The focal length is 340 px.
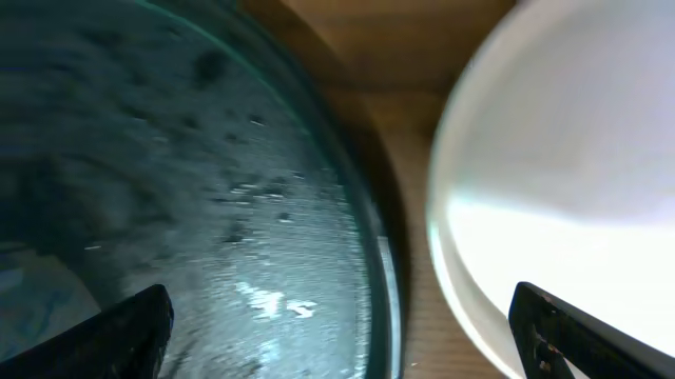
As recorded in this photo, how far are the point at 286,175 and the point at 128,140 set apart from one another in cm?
8.5

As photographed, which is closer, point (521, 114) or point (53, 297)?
point (521, 114)

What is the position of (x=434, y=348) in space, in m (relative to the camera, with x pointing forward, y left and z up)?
(0.171, -0.050, -0.081)

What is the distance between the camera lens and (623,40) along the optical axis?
0.440 ft

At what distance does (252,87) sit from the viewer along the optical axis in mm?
163

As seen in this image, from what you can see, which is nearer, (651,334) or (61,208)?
(651,334)

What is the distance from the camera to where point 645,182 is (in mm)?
145

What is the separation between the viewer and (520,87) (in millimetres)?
141

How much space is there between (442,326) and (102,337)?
14.7cm

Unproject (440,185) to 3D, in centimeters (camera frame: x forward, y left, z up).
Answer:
(13.9, -4.3, 0.1)

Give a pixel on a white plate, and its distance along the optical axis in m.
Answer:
(558, 180), 0.149 m

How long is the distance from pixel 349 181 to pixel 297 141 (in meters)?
0.032

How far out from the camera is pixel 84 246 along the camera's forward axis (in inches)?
7.37

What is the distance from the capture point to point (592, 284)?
155 mm

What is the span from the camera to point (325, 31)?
158 millimetres

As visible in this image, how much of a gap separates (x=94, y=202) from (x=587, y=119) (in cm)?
24.3

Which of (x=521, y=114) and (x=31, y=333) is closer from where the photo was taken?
(x=521, y=114)

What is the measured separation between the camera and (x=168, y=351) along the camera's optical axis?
0.189 m
